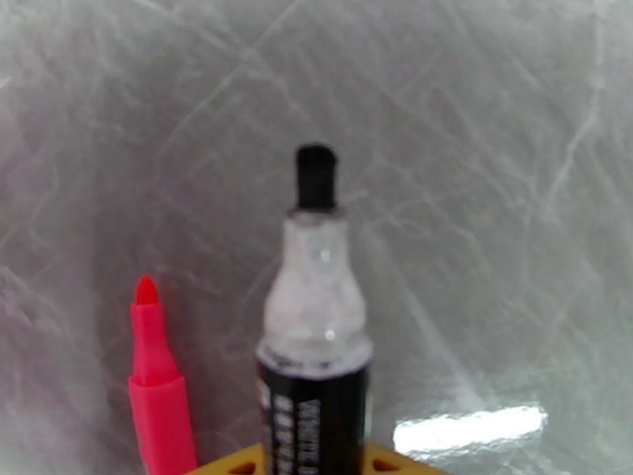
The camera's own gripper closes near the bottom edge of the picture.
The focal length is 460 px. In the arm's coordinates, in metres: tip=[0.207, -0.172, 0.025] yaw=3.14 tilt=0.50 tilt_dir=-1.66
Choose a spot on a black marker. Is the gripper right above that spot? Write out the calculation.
Black marker: at (314, 354)
Going straight down, the gripper lands at: (328, 459)
Offset right in the image: about -0.005 m
Offset up in the image: about 0.035 m
Image right, in the arm's axes = (cos(yaw), sin(yaw)) = (cos(3.14), sin(3.14)) = (-1.000, 0.002)
Image up, in the arm's axes = (-sin(yaw), cos(yaw)) = (-0.002, -1.000)
Move = offset right * image right + offset up * image up = -0.005 * (-1.000, 0.002) + 0.035 * (-0.002, -1.000) = (0.005, -0.035) m
Goal = tip + move = (0.207, -0.172) + (0.005, -0.035) = (0.212, -0.207) m
Length of the move = sqrt(0.005^2 + (-0.035)^2) = 0.035 m
Lined up (within 0.02 m)? 0.035 >= 0.02, so no
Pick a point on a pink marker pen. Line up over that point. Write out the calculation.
Pink marker pen: at (156, 385)
Going straight down, the gripper lands at: (328, 459)
Offset right in the image: about -0.041 m
Offset up in the image: about 0.013 m
Image right, in the arm's axes = (cos(yaw), sin(yaw)) = (cos(3.14), sin(3.14)) = (-1.000, 0.002)
Image up, in the arm's axes = (-sin(yaw), cos(yaw)) = (-0.002, -1.000)
Move = offset right * image right + offset up * image up = -0.041 * (-1.000, 0.002) + 0.013 * (-0.002, -1.000) = (0.041, -0.013) m
Goal = tip + move = (0.207, -0.172) + (0.041, -0.013) = (0.248, -0.185) m
Length of the move = sqrt(0.041^2 + (-0.013)^2) = 0.043 m
Lined up to begin with (within 0.02 m)? 0.043 >= 0.02, so no
